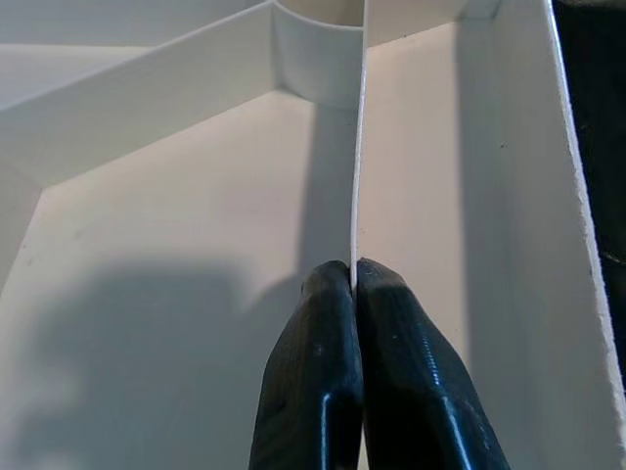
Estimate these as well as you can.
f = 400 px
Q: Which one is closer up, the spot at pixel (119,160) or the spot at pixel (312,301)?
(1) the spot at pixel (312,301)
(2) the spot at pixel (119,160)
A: 1
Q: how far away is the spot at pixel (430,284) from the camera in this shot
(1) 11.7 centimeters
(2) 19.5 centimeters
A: 1
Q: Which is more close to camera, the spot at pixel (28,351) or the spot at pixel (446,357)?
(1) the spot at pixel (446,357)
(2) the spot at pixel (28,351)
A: 1
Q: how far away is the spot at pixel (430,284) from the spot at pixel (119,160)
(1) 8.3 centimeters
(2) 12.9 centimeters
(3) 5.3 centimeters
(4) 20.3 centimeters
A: 2
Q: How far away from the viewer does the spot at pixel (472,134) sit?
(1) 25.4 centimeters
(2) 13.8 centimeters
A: 2
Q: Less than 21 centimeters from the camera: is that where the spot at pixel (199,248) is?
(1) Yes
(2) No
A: 1
